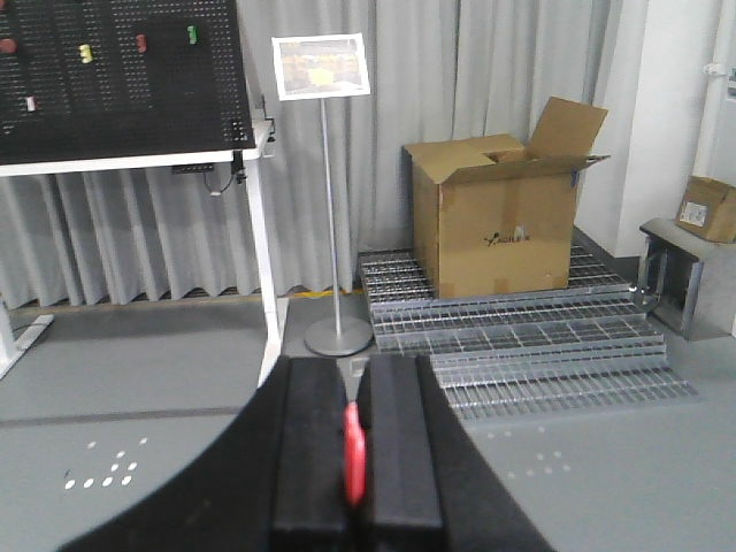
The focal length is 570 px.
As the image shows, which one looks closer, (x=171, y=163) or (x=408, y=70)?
(x=171, y=163)

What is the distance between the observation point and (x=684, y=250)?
204.8cm

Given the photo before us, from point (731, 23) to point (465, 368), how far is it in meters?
1.565

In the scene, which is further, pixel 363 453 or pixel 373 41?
pixel 373 41

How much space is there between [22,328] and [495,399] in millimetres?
1955

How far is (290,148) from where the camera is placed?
235.3 cm

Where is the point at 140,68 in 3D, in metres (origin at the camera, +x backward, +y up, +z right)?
(-1.589, 0.511, -0.597)

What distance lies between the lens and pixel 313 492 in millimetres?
77

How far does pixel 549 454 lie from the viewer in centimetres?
162.3

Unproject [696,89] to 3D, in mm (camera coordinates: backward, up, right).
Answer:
(-2274, 649, 1358)

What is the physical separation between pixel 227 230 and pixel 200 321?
40.4cm

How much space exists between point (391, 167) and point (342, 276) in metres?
0.534

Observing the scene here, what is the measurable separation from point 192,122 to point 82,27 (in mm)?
368

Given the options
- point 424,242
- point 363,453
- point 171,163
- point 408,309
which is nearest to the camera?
point 363,453

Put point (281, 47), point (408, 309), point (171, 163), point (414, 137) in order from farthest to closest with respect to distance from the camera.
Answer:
point (414, 137), point (408, 309), point (281, 47), point (171, 163)

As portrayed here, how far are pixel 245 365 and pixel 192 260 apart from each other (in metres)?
0.652

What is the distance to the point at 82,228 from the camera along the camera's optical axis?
2.427m

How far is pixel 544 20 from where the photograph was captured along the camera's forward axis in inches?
87.80

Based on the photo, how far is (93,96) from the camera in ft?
5.284

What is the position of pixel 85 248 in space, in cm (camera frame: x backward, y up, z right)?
(-246.0, 1.2, -116.1)

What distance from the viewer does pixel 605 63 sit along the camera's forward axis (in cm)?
230.1

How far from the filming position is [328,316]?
94.22 inches

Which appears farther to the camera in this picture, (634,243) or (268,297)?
(634,243)
